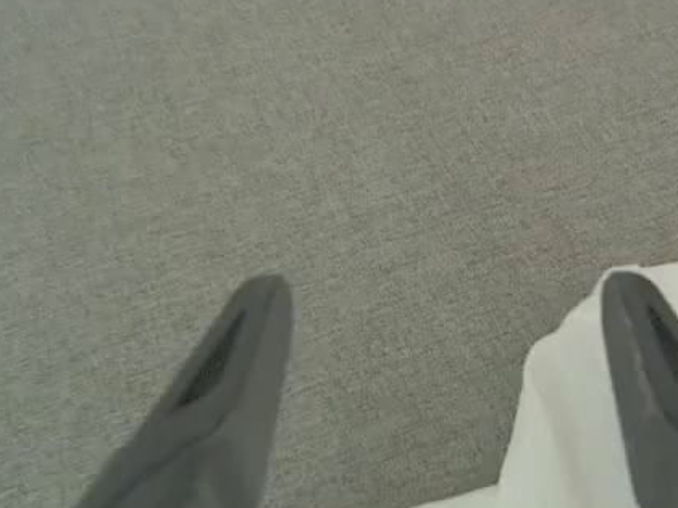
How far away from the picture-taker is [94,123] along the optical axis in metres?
0.26

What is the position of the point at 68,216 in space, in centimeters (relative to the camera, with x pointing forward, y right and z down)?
(24.2, -7.6, -1.1)

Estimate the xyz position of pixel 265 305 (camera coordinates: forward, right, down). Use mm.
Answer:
(101, -9, 6)

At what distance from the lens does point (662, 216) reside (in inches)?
8.75

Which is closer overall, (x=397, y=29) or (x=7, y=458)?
(x=7, y=458)

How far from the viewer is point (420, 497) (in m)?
0.19

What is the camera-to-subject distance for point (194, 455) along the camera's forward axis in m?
0.08

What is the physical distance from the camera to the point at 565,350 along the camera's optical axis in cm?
18.7

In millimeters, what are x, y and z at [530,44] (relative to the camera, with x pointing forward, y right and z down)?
(262, 64, -71)

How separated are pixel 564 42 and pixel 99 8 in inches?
6.45

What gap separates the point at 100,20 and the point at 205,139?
0.238 ft

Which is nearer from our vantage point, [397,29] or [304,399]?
[304,399]

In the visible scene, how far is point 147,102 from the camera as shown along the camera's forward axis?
262mm

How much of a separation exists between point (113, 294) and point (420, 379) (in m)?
0.09

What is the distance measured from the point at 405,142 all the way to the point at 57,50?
4.92 inches

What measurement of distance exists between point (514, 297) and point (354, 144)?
70 millimetres

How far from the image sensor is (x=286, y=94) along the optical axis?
25.9 cm

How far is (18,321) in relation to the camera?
22.6cm

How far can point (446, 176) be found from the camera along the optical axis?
0.24 meters
